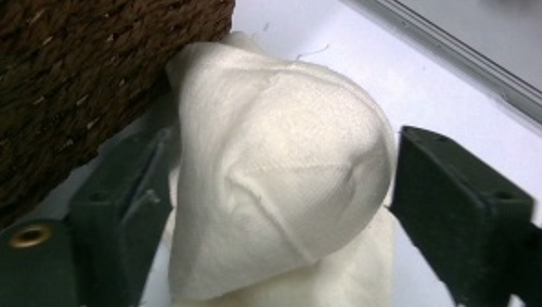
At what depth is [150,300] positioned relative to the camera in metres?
0.14

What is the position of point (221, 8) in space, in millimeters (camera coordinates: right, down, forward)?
(-20, -58, 155)

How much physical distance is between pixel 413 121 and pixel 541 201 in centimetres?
6.6

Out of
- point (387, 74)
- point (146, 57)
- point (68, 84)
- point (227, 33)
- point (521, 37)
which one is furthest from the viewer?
point (521, 37)

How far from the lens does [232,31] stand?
184 millimetres

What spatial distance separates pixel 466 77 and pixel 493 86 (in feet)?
0.05

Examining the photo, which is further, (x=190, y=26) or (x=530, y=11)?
(x=530, y=11)

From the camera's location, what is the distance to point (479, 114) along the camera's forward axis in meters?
0.20

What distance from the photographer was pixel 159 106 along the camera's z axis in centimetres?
16.2

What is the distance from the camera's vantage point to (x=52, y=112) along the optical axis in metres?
0.11

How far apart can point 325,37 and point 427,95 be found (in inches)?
2.24

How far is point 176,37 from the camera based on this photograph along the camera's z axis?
141mm

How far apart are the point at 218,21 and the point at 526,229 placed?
0.13 metres

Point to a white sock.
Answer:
(278, 165)

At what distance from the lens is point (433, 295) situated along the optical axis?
0.16 m

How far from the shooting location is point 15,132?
0.353 feet

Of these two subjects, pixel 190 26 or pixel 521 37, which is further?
pixel 521 37

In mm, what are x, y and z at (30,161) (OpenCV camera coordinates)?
(-75, 3, 119)
